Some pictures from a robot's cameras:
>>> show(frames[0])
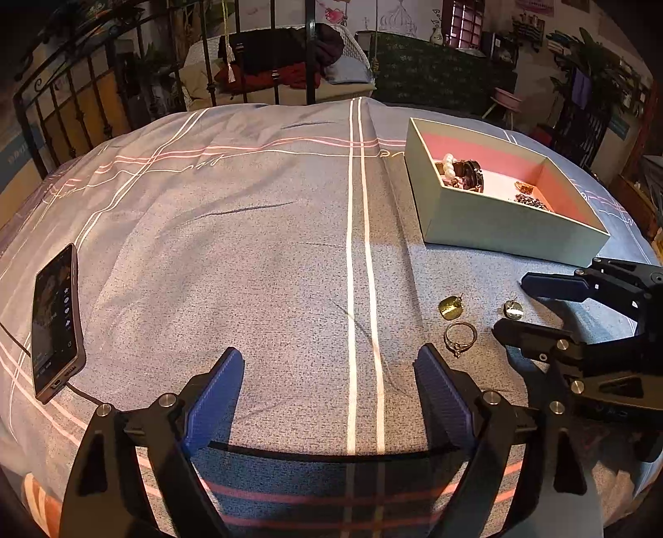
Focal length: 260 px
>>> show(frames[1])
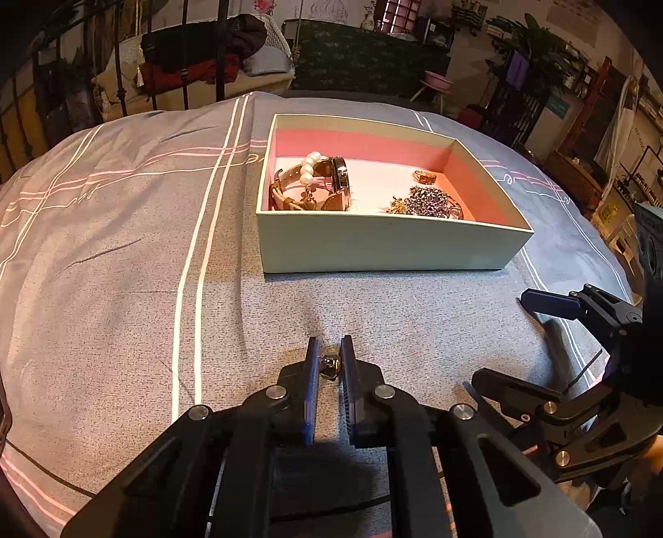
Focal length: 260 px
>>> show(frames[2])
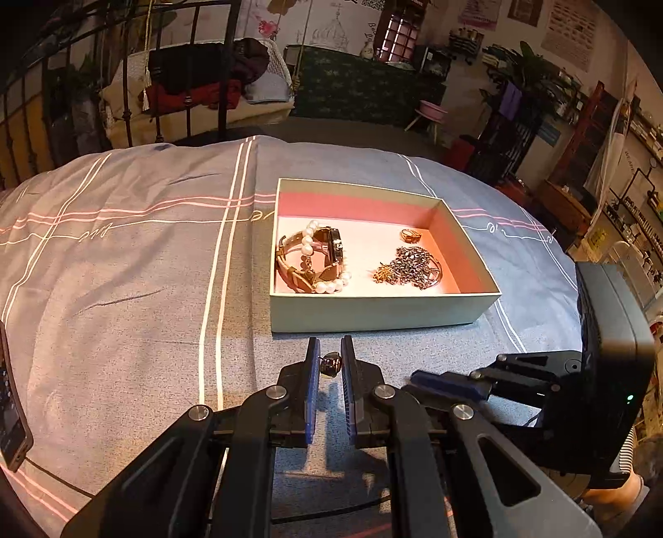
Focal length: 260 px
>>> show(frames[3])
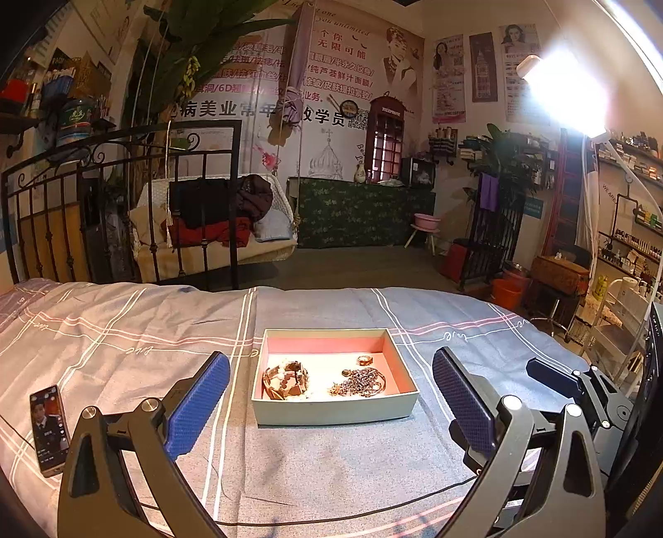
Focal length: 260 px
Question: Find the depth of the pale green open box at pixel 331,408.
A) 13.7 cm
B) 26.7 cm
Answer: B

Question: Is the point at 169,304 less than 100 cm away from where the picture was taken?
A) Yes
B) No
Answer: A

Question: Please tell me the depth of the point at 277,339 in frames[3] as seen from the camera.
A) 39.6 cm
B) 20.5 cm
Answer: A

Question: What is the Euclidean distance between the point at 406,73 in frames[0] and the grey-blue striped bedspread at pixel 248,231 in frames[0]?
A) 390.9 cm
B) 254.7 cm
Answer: B

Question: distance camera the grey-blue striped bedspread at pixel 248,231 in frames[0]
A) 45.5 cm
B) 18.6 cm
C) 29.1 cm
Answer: B

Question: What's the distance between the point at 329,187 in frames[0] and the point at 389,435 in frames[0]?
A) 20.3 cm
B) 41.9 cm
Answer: A

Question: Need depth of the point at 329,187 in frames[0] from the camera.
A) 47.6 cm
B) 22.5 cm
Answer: B

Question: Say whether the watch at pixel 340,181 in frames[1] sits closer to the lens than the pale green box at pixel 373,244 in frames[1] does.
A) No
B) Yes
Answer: A

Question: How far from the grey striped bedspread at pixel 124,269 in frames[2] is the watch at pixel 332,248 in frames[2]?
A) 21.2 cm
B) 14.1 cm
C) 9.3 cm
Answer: A

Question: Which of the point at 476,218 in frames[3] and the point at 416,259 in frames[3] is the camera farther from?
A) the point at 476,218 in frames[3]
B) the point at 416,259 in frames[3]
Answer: B

